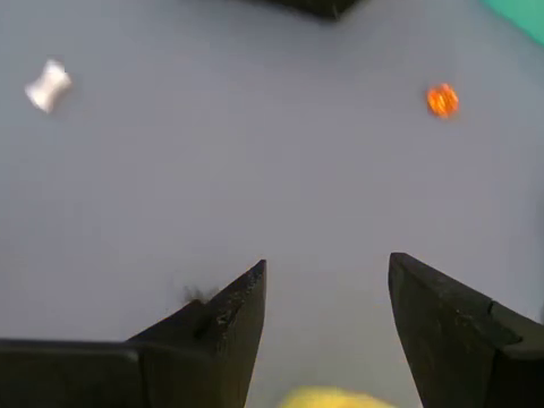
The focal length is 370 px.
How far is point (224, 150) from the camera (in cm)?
22.7
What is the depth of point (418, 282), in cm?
8.5
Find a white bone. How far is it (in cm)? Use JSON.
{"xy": [44, 90], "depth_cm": 19.7}
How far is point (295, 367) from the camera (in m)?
0.212
